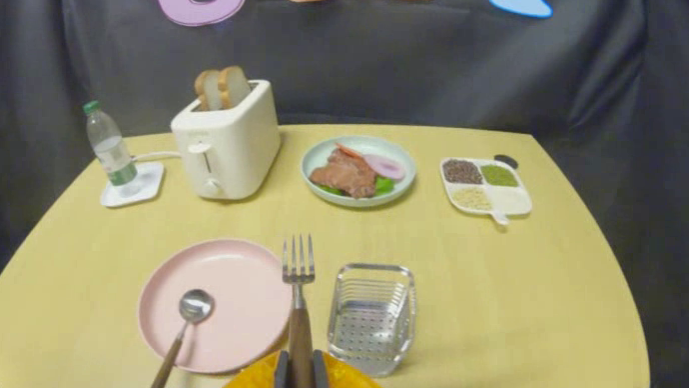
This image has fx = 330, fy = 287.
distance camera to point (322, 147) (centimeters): 64
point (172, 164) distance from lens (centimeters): 67
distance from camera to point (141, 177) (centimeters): 62
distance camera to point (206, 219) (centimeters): 52
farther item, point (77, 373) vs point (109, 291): point (109, 291)
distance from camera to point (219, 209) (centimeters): 54
